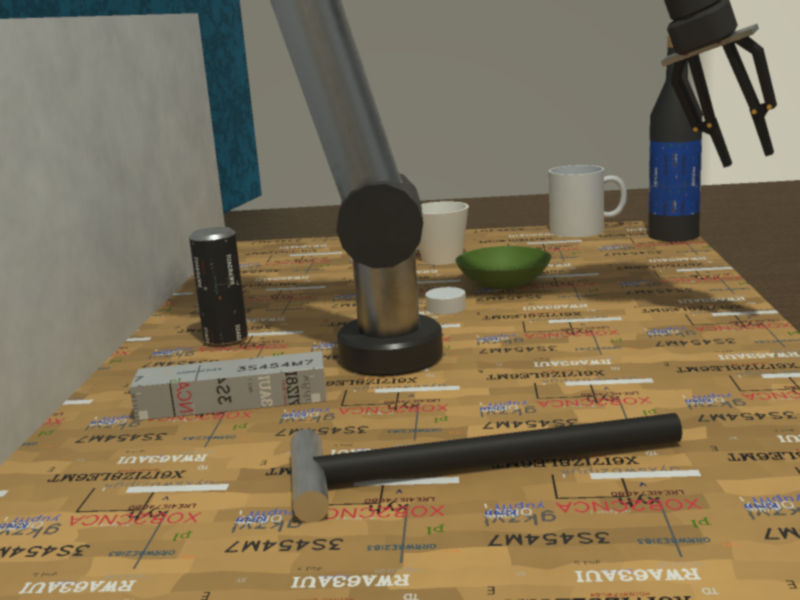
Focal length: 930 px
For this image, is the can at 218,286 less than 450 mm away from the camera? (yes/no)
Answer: no
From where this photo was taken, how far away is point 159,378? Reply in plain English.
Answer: Point 159,378 has a depth from the camera of 906 mm.
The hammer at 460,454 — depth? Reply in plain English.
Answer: The estimated depth of the hammer at 460,454 from the camera is 748 mm.
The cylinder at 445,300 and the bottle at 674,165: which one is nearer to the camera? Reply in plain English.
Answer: Of the two, the cylinder at 445,300 and the bottle at 674,165, the one nearest the camera is the cylinder.
